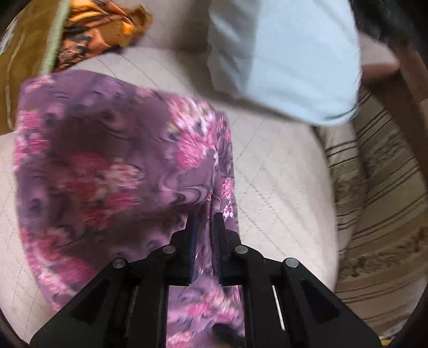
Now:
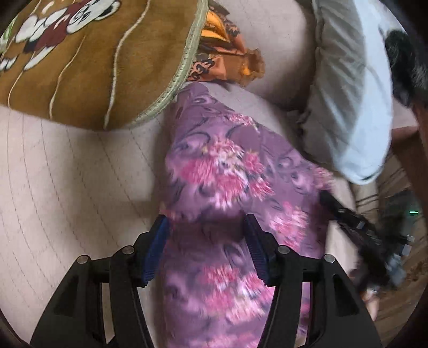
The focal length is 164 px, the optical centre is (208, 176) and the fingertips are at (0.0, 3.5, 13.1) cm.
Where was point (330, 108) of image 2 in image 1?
[221, 28]
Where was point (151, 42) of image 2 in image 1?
[26, 54]
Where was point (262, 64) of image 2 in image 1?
[147, 15]
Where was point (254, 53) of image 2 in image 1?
[137, 9]
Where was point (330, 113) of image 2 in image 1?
[222, 33]
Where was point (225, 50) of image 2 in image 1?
[97, 22]
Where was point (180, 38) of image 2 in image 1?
[43, 38]
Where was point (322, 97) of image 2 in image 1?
[214, 20]
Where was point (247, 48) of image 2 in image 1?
[126, 8]
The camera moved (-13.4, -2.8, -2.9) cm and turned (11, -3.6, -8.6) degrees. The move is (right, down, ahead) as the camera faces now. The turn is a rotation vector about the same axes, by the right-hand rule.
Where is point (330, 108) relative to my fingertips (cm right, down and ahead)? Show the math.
Match in image 1: (221, 28)
Lens distortion: too large to triangulate
Depth ≈ 17.6 cm
Right of the camera ≈ 18.1 cm
Down from the camera ≈ -10.2 cm
Offset = (right, down, depth) − fingertips = (18.1, -10.2, 17.6) − (0.0, 3.5, 13.1) = (18.1, -13.7, 4.5) cm
Between the fingers? no
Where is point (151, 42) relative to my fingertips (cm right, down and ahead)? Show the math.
Match in image 1: (26, 54)
Lens distortion: too large to triangulate
Depth ≈ 11.7 cm
Right of the camera ≈ -5.7 cm
Down from the camera ≈ -13.5 cm
Offset = (right, down, depth) − fingertips = (-5.7, -13.5, 11.7) − (0.0, 3.5, 13.1) = (-5.7, -17.0, -1.4) cm
Between the fingers? no
